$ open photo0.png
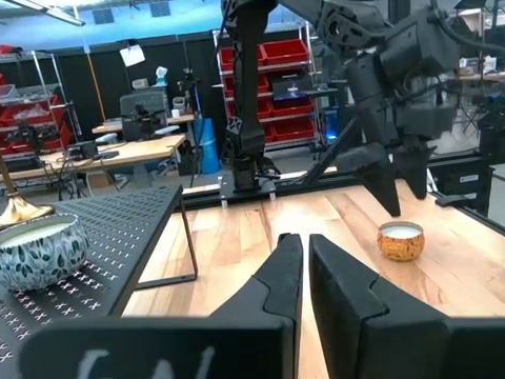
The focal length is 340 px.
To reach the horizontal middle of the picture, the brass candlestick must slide right.
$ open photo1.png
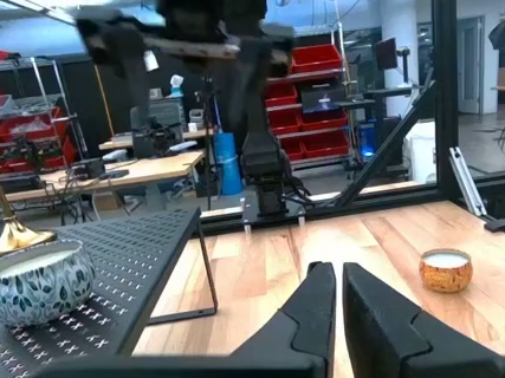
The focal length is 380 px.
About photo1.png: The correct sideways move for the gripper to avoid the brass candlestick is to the right.
